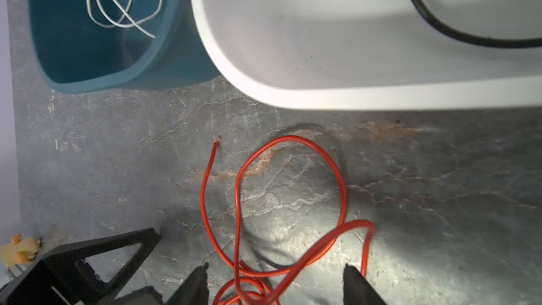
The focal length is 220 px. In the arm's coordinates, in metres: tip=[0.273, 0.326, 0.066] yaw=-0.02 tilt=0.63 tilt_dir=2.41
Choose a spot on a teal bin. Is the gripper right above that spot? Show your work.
Teal bin: pixel (90, 57)
Going straight down, the gripper lands at: (313, 230)
Error right in the picture ≈ -0.179 m
Error up in the picture ≈ 0.117 m
Picture right, in the arm's axes = (cos(yaw), sin(yaw)) = (cos(-0.02), sin(-0.02)) = (1.000, -0.020)
Picture up, in the arm's axes = (-sin(yaw), cos(yaw)) = (0.020, 1.000)
Move = error right * picture right + error up * picture up = -0.179 * (1.000, -0.020) + 0.117 * (0.020, 1.000) = (-0.177, 0.121) m
New position = tip + move = (0.273, 0.326) + (-0.177, 0.121) = (0.096, 0.447) m
Distance to move = sqrt((-0.177)^2 + 0.121^2) = 0.214 m
Lined up (within 0.02 m)? 0.214 >= 0.02, so no
